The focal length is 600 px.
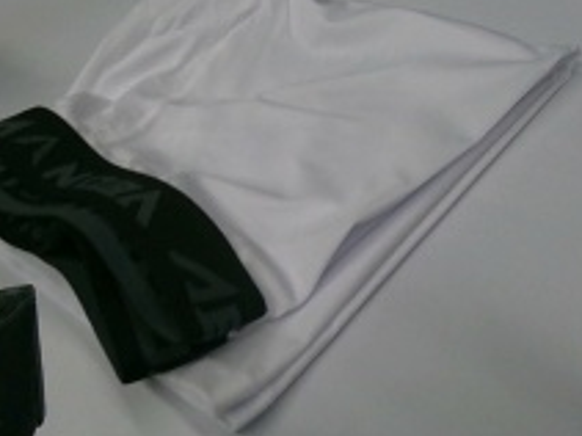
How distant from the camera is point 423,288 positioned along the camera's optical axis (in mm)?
197

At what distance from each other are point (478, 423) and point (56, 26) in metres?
0.373

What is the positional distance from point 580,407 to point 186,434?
11.2 centimetres

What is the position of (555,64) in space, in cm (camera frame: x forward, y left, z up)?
(25.6, -10.9, 6.3)

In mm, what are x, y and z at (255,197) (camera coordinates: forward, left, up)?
(242, 15, 8)

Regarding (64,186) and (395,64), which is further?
(395,64)

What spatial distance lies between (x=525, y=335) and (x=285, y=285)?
0.260ft

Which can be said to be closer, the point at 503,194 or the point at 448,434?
the point at 448,434

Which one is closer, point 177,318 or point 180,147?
point 177,318

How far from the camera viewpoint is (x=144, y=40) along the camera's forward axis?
31.7 centimetres

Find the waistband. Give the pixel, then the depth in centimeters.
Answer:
(100,241), 19.8 centimeters

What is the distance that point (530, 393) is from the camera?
0.541ft

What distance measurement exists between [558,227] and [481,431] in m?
0.078

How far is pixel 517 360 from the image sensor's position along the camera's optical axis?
6.78 inches

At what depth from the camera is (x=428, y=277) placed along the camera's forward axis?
0.199 meters

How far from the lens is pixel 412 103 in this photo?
10.31 inches

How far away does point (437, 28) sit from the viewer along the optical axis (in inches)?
11.42

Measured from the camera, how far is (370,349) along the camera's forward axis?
0.605ft
